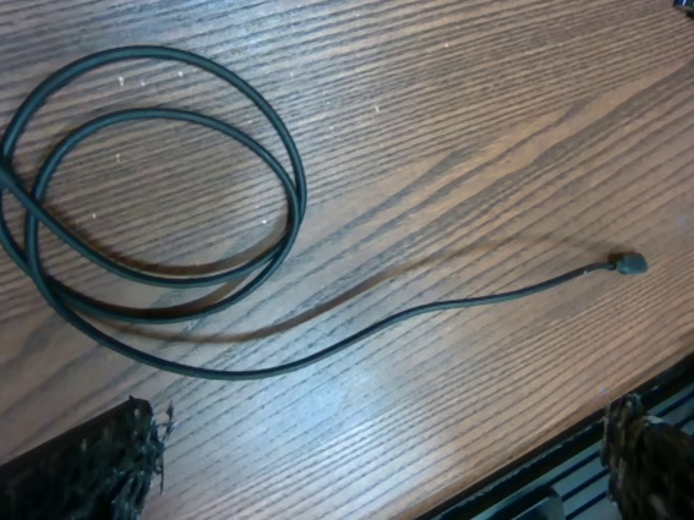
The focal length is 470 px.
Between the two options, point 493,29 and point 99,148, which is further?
point 493,29

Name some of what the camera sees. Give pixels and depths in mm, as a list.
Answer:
- small plug (631, 263): 265 mm

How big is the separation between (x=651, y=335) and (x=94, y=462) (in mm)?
332

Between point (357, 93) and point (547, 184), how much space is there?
0.372 ft

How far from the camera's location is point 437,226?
229 millimetres

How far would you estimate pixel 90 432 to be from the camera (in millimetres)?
81

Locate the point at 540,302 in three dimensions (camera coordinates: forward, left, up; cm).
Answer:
(26.3, -11.2, -2.5)

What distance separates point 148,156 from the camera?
0.185 metres

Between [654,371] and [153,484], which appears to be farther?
[654,371]

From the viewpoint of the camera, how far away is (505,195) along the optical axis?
0.235m

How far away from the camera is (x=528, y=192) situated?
23.9 cm

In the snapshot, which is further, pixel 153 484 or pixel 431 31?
pixel 153 484

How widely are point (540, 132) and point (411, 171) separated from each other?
0.240ft

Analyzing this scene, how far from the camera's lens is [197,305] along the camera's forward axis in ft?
0.682

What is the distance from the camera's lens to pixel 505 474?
29.0cm

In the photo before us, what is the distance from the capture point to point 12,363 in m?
0.194

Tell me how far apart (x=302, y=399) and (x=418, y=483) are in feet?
0.326

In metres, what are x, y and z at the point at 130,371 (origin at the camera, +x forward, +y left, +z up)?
(0.208, 0.092, -0.048)
